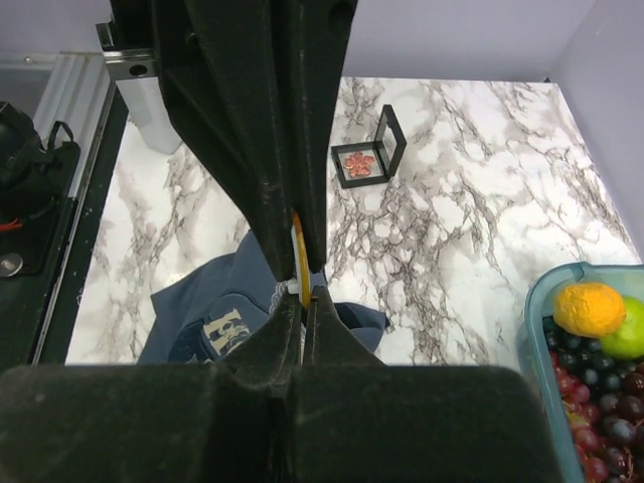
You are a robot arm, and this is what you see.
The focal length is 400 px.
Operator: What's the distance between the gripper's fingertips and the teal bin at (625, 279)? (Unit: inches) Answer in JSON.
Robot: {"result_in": 17}
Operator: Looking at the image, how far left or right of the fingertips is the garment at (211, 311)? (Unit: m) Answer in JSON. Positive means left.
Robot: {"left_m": 0.10}
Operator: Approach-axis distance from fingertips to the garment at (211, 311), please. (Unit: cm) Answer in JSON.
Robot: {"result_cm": 12}
